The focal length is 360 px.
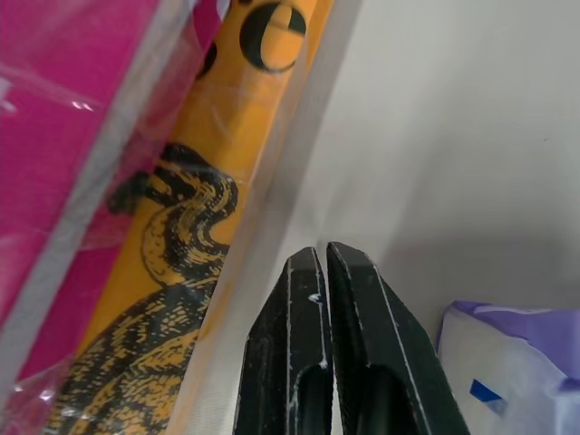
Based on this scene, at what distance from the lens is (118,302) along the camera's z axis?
0.262ft

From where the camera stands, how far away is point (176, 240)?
8.7cm

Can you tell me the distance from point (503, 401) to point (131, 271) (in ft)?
0.30

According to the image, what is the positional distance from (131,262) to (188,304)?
1.7 cm

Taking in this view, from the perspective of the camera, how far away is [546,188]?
0.392 feet

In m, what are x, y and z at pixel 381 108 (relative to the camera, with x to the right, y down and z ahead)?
(0.033, -0.038, 0.122)

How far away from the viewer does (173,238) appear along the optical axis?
0.09m

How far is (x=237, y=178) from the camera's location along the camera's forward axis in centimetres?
8.8

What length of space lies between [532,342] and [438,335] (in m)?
0.03

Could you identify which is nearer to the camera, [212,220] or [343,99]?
[212,220]

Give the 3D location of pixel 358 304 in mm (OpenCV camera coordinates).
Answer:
(14, 17, 69)

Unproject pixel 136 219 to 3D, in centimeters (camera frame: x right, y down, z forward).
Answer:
(-3.5, 0.1, 8.4)

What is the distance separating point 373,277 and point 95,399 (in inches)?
2.71

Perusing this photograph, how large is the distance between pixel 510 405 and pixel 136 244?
3.66 inches

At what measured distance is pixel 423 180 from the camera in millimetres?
119

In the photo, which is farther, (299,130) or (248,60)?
(299,130)

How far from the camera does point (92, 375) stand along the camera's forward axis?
0.08 m

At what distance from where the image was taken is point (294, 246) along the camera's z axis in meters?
0.12

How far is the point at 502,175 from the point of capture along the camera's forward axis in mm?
120

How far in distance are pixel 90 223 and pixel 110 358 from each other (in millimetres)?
34
